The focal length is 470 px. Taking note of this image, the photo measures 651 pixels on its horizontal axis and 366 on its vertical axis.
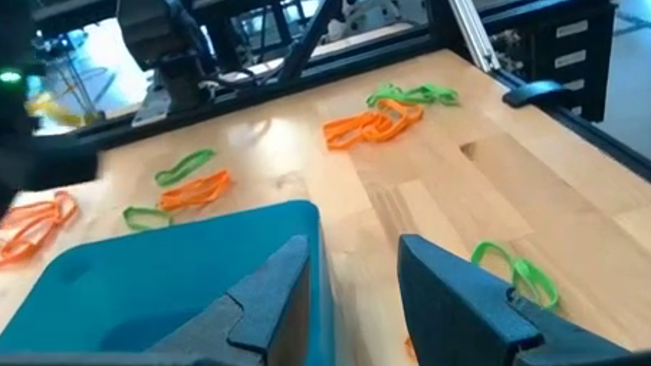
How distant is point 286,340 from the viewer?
72 mm

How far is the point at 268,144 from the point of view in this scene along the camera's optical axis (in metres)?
0.524

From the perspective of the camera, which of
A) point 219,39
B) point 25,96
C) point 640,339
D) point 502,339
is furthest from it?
point 219,39

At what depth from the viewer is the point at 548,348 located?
5.9cm

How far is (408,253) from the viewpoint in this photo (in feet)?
0.321

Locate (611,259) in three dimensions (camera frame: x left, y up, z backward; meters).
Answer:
(-0.170, -0.045, -0.280)

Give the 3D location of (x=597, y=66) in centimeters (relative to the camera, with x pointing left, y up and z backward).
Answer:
(-39.9, 17.1, -69.0)

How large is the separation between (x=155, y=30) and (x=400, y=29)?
36.8cm

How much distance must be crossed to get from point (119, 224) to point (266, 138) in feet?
0.605

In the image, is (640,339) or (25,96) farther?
(25,96)

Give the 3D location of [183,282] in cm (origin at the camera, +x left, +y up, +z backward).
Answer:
(9.9, -6.9, -32.2)

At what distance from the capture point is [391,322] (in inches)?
11.06

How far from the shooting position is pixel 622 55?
2.262 m

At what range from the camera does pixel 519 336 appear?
0.062 m

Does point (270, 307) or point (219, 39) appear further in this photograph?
point (219, 39)

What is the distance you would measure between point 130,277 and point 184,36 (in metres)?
0.371

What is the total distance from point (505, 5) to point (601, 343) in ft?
2.323

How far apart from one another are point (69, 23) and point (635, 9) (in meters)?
2.938

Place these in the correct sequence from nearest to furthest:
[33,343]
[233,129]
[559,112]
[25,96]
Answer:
[33,343] → [25,96] → [559,112] → [233,129]

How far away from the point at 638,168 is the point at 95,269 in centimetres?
39.4

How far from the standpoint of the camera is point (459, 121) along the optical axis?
465mm

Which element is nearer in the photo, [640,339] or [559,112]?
[640,339]

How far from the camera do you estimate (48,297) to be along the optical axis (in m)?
0.296
